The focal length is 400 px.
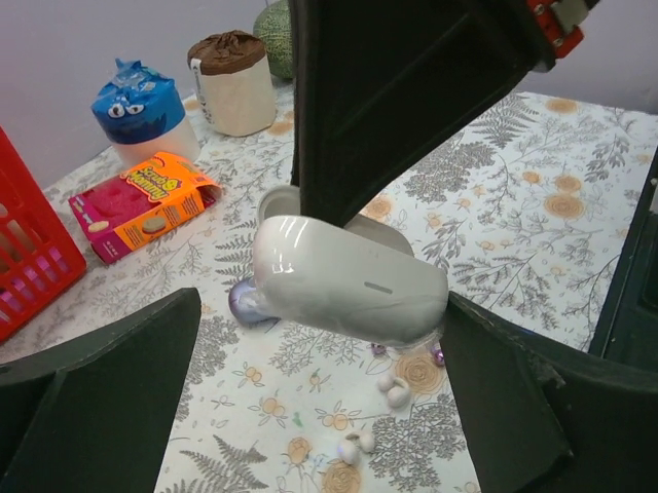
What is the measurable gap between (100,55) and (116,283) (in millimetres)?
403

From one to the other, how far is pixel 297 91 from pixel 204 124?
59.6 centimetres

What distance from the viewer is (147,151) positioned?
1.767 ft

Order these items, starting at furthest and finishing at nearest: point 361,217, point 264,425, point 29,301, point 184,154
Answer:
point 184,154, point 29,301, point 264,425, point 361,217

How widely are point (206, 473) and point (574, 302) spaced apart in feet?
1.136

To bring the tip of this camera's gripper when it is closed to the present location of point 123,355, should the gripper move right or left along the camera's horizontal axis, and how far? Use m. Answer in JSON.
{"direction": "left", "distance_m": 0.045}

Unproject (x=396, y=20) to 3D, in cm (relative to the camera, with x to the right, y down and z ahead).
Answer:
(2.0, -6.2, 10.7)

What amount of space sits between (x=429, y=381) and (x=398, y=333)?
0.235m

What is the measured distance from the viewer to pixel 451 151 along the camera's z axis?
1.749ft

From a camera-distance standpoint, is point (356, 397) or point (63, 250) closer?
point (356, 397)

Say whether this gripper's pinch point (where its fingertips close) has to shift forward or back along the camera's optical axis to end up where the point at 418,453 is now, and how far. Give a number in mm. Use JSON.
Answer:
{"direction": "forward", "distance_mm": 148}

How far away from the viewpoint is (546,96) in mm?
595

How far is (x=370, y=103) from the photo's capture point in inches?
4.67

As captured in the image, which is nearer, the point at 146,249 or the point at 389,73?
the point at 389,73

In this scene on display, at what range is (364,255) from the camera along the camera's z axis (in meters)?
0.118

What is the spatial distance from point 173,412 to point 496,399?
94mm

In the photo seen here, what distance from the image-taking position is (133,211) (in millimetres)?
474

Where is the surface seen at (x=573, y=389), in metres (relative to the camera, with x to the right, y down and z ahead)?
(0.044, 0.024, 0.069)

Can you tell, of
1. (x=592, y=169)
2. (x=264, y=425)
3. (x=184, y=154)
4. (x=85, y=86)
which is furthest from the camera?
(x=85, y=86)

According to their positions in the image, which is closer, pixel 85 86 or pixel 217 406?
pixel 217 406

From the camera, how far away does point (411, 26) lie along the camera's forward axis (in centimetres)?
10.7

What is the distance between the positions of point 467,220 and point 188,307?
1.231 ft

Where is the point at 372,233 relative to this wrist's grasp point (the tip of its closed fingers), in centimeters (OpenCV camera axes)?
(2.1, -2.4, 0.2)

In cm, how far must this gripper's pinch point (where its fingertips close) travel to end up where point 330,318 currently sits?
3.5

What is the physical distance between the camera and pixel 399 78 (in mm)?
114

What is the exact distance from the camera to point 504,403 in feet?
0.312

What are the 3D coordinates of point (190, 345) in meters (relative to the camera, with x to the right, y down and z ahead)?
(-0.046, 0.034, 0.142)
